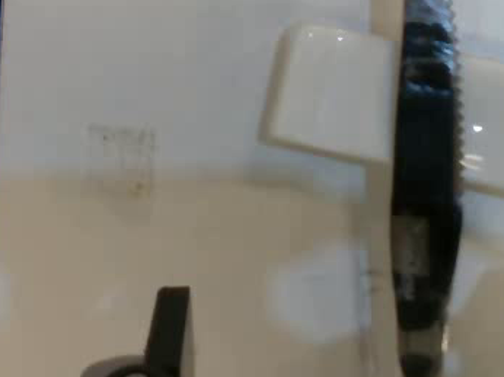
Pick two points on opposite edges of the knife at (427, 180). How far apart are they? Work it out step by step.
True span: about 1.7 cm
Edges: (392, 180), (461, 180)
Span in the image = 461 - 392 = 69 px
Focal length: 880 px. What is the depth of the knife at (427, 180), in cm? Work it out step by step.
Depth = focal length * true span / span in the image = 880 * 1.7 / 69 = 21.7 cm
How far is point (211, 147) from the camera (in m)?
0.25
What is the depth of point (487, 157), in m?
0.23
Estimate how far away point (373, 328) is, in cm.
24.3
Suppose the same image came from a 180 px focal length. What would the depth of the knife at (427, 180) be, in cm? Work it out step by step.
Depth = focal length * true span / span in the image = 180 * 1.7 / 69 = 4.4 cm
